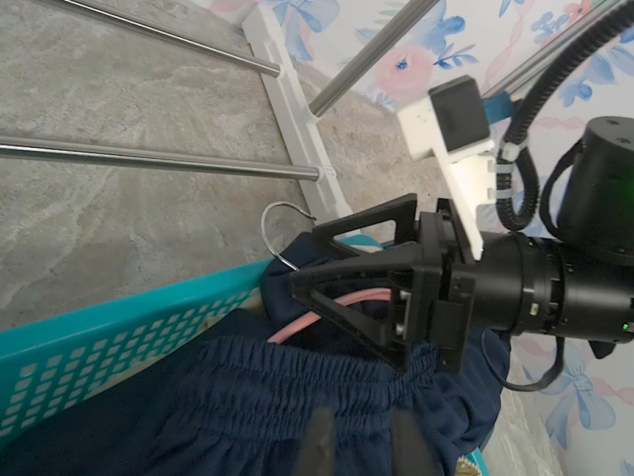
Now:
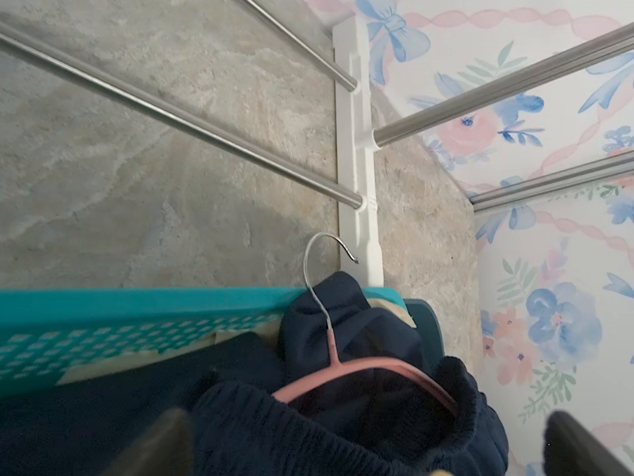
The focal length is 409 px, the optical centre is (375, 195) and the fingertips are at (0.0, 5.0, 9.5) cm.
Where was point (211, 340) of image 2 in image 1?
[203, 328]
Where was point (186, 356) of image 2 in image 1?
[184, 346]
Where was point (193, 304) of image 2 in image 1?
[176, 297]
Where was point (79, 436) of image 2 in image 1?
[110, 430]
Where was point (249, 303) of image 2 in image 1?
[227, 284]
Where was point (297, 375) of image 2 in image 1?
[283, 324]
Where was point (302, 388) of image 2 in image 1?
[290, 331]
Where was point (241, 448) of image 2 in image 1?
[235, 383]
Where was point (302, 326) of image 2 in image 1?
[276, 285]
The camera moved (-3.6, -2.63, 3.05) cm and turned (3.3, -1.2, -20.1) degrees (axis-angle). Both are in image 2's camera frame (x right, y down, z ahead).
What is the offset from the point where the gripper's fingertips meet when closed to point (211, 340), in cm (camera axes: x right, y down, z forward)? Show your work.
Same point in image 1: (203, 328)
Lens distortion: small
With the camera's turn undone = (203, 328) rotated by (-3.3, 1.2, 20.1) degrees = (171, 286)
Shift in y = 286 − 340 = -54 px
Pixels from centre = 286 − 195 = 91 px
Depth = (focal length × move down − pixels from centre × move ahead) / shift = (409 × (-2.63) − 91 × 3.05) / (-54) = (-1075.67 − 277.55) / (-54) = -1353.22 / (-54) = 25.1 cm
Right of the camera ≈ -10.1 cm
Down from the camera ≈ 8.4 cm
From the fingertips = (right, down, depth) − fingertips = (-10.1, 8.4, 25.1) − (0.0, 5.0, 9.5) = (-10.1, 3.4, 15.6) cm
Between the fingers? no
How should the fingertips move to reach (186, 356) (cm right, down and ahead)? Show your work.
Same point in image 1: (184, 346)
Lens distortion: small
With the camera's turn undone = (184, 346) rotated by (-3.3, 1.2, 20.1) degrees = (146, 296)
Shift in y = 296 − 356 = -60 px
Pixels from centre = 296 − 195 = 101 px
Depth = (focal length × move down − pixels from centre × move ahead) / shift = (409 × (-2.63) − 101 × 3.05) / (-60) = (-1075.67 − 308.05) / (-60) = -1383.72 / (-60) = 23.1 cm
Right of the camera ≈ -10.7 cm
Down from the camera ≈ 8.5 cm
From the fingertips = (right, down, depth) − fingertips = (-10.7, 8.5, 23.1) − (0.0, 5.0, 9.5) = (-10.7, 3.5, 13.6) cm
Between the fingers? no
